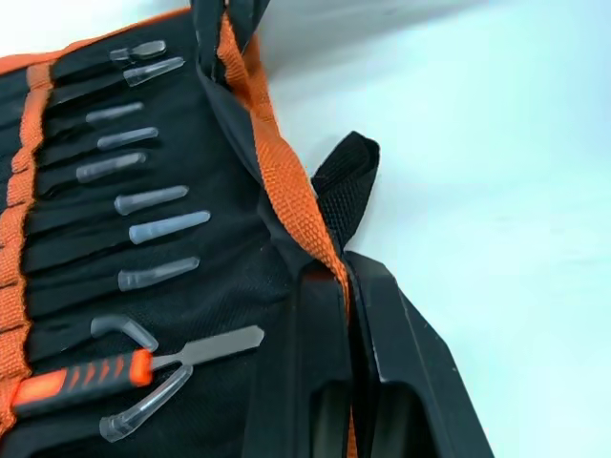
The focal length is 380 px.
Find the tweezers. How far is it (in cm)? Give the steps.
Location: (143, 196)
Opposite edges: (27, 223), (188, 189)
Size in pixels = sqrt((188 - 27)^2 + (223 - 189)^2) = 165 px
True size: about 6.4 cm
Depth = focal length * true size / size in pixels = 380 * 6.4 / 165 = 14.7 cm
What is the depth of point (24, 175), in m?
0.154
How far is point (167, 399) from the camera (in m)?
0.105
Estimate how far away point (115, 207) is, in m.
0.139
